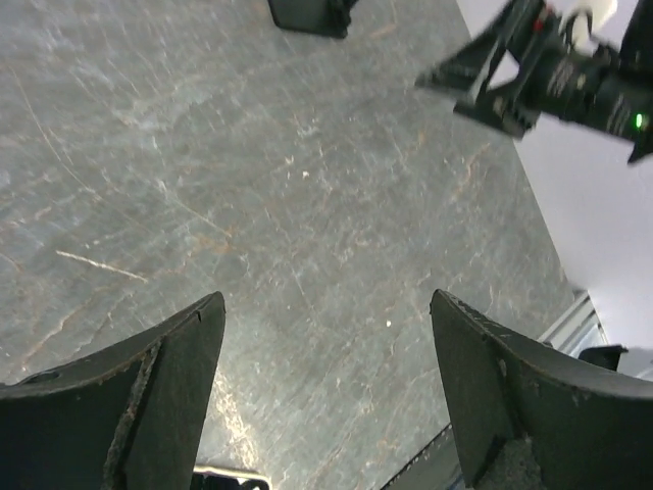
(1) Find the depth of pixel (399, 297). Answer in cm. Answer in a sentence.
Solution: Pixel (399, 297) is at a depth of 50.3 centimeters.
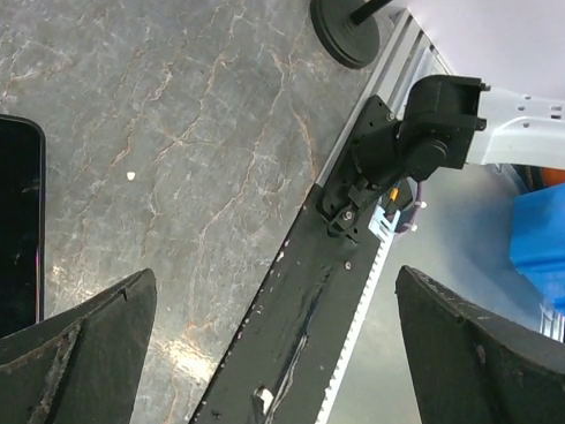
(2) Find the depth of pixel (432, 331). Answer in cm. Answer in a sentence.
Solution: Pixel (432, 331) is at a depth of 11.3 centimeters.
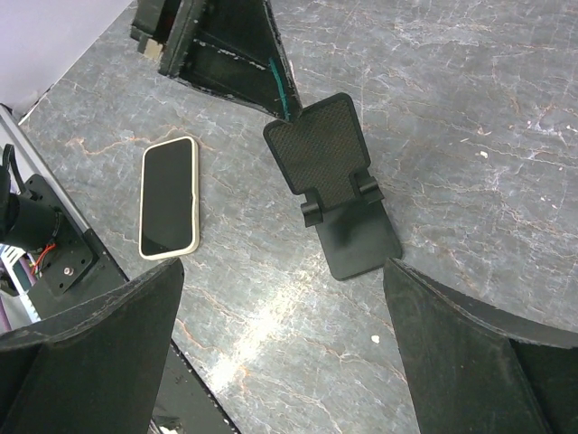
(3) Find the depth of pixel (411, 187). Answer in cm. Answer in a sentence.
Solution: Pixel (411, 187) is at a depth of 34.9 centimeters.
